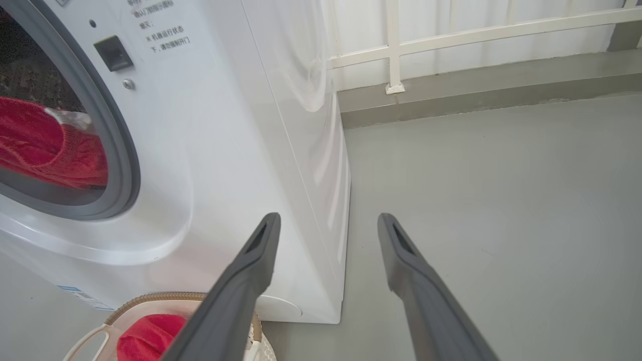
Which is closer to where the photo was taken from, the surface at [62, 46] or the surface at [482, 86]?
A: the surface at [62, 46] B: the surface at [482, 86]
A
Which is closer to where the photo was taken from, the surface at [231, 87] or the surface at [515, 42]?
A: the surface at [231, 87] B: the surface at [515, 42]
A
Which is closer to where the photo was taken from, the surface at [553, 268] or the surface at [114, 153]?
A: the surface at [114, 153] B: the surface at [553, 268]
A
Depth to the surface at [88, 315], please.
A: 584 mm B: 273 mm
A
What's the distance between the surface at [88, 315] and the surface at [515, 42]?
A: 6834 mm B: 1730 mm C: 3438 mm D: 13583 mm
B
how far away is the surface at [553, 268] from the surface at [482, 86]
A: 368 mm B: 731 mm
B
